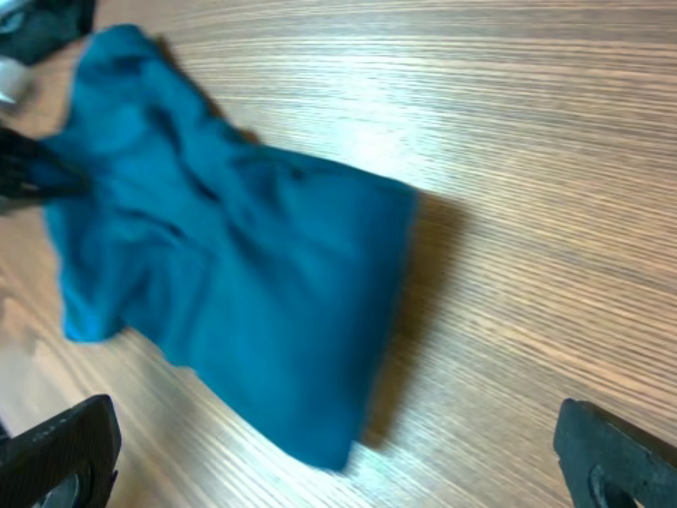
From this vantage point, how far off is the blue knit fabric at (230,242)?
(1) 0.194 m (2) 0.303 m
(2) 0.303 m

Does the blue knit fabric appear on the left or right relative to the tool tip?
(1) right (2) left
(2) left

